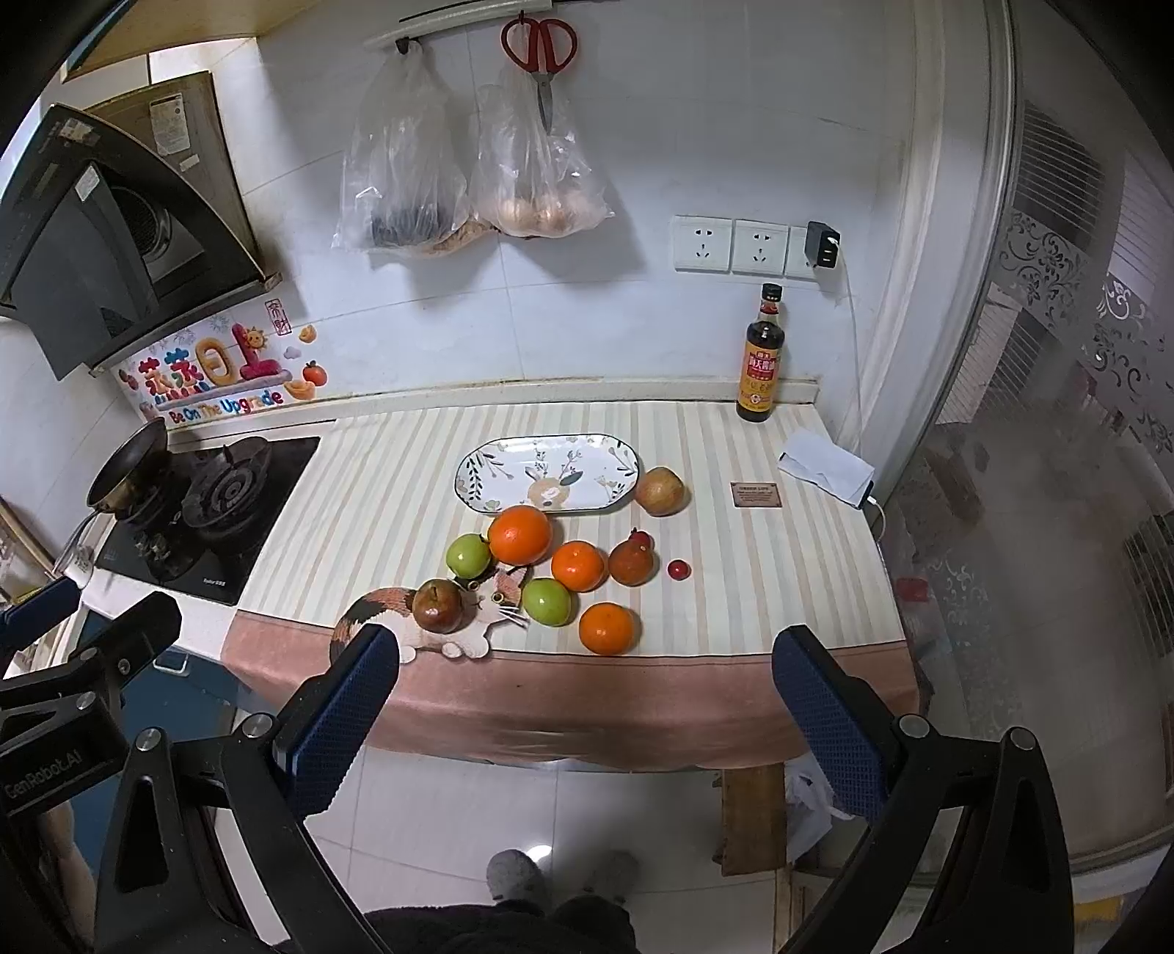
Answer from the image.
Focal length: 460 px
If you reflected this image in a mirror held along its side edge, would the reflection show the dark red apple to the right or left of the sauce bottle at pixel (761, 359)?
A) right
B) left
A)
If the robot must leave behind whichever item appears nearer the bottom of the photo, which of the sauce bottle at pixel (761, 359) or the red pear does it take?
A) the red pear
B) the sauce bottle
B)
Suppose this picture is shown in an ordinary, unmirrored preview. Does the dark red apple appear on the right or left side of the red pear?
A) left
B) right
A)
